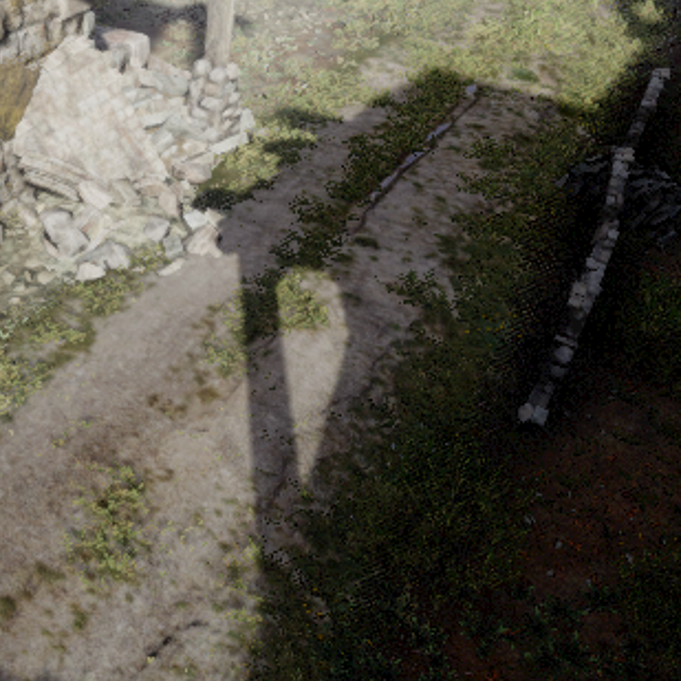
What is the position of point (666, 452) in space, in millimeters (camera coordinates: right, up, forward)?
(3273, -1176, 8002)

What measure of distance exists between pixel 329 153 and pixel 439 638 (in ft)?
25.3

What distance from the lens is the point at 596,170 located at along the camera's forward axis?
11.7 meters

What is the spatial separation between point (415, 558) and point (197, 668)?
2.13 meters

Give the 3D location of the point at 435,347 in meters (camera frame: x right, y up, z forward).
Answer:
(1.01, -0.08, 8.45)

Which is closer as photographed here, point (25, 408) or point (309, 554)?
point (309, 554)

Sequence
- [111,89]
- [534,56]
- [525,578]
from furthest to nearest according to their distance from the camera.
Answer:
[534,56], [111,89], [525,578]

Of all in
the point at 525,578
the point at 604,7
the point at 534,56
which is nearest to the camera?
the point at 525,578

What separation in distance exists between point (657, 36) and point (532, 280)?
31.1 feet

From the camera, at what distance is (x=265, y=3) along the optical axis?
16064mm

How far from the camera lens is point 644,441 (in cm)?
807

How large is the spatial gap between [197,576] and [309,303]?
12.3 feet

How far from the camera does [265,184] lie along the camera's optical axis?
1042 centimetres

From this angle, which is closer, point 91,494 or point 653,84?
point 91,494

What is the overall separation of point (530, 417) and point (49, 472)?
16.1 ft

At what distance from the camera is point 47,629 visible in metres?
5.24

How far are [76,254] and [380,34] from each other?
9.51 meters

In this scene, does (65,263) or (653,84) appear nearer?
(65,263)

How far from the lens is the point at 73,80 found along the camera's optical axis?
9097 mm

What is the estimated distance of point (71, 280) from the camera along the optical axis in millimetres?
8458

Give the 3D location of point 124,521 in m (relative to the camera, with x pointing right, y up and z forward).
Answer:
(-1.96, -1.63, 6.08)

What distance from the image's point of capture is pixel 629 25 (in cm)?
1686

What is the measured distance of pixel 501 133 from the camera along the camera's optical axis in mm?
12543
